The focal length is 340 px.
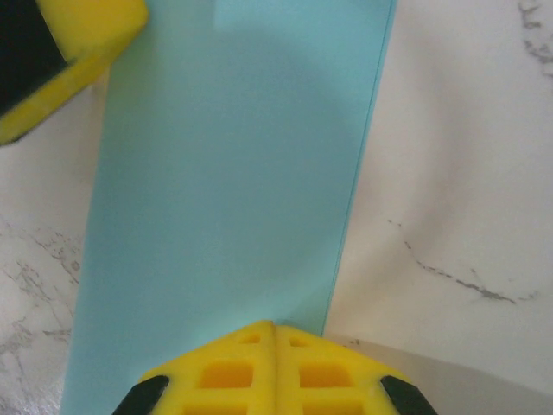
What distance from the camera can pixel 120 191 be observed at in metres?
0.098

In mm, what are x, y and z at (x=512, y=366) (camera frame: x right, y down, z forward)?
(40, 26, 57)

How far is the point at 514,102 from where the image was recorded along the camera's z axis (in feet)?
0.178

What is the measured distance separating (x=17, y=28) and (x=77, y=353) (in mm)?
101

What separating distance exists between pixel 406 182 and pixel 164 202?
6.0 centimetres

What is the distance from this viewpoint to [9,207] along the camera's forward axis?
132 mm

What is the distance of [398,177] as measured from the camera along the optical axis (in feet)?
0.207

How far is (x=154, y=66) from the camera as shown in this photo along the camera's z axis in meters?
0.089

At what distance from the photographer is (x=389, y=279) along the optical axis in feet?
0.215

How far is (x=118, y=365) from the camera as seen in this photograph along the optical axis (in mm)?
108

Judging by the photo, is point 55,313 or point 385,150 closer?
point 385,150

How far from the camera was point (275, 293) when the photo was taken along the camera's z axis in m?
0.076

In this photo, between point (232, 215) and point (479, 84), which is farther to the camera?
point (232, 215)

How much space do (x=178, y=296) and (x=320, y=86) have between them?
0.064 meters

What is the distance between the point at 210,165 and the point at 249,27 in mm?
32

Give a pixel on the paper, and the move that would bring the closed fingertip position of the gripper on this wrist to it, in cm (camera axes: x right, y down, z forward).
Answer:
(225, 173), offset (-1.2, -4.5, -1.4)

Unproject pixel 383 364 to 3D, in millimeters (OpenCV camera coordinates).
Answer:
(21, 31, 68)

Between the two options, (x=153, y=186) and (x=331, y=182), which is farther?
(x=153, y=186)
